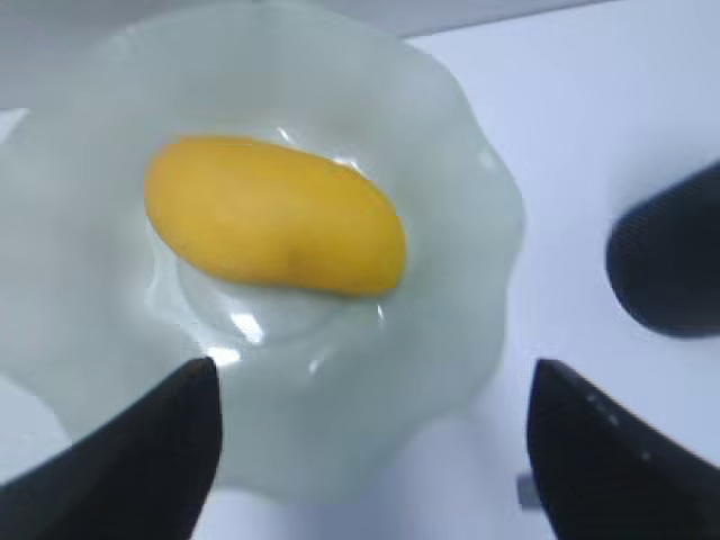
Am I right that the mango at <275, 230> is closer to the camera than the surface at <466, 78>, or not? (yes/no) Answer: yes
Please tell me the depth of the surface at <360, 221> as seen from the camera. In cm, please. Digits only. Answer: 22.3
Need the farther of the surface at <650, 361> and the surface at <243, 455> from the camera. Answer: surface at <650, 361>
